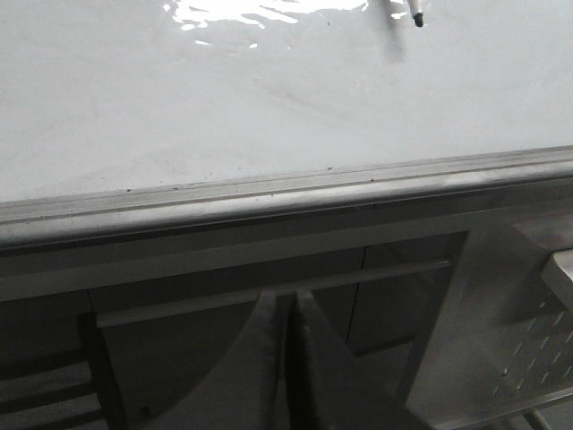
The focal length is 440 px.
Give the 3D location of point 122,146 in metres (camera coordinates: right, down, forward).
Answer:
(-0.081, -0.025, 0.219)

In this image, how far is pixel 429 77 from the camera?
26.9 centimetres

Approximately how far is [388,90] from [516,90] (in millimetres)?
91

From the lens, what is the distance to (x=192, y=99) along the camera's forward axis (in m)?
0.23

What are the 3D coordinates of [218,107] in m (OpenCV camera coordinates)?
(-0.036, -0.048, 0.233)

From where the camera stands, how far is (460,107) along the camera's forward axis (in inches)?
10.76

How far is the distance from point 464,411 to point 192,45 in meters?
0.58

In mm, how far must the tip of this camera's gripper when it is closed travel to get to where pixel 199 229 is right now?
121

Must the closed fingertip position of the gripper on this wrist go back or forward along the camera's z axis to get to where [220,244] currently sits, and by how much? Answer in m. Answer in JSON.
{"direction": "forward", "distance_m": 0.122}

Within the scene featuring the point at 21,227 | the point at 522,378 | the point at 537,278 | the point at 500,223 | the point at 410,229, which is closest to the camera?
the point at 21,227

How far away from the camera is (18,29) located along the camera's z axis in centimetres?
21.3

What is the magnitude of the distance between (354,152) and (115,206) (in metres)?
0.13

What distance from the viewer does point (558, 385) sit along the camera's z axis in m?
0.64

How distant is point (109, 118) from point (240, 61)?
0.07 metres

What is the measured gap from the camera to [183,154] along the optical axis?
0.23 meters

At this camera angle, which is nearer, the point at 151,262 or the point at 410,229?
the point at 151,262

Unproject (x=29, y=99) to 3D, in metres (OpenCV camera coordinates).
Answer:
(-0.122, -0.046, 0.211)

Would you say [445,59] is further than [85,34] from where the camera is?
Yes

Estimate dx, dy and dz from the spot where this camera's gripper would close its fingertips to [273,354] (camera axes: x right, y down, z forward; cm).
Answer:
(-0.2, -0.4, -3.5)

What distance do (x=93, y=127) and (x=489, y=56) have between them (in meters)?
0.24

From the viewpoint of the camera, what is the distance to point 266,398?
2.67 inches

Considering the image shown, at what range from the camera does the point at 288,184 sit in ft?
0.78

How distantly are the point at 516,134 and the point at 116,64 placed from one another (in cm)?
24.0

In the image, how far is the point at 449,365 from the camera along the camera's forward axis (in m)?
0.49

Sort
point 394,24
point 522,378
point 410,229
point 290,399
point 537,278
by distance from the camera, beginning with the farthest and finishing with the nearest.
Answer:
point 522,378 > point 537,278 > point 410,229 > point 394,24 > point 290,399

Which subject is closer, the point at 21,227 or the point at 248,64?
the point at 21,227

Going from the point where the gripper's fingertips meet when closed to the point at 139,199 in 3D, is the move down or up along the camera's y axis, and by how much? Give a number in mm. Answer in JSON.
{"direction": "up", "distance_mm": 32}
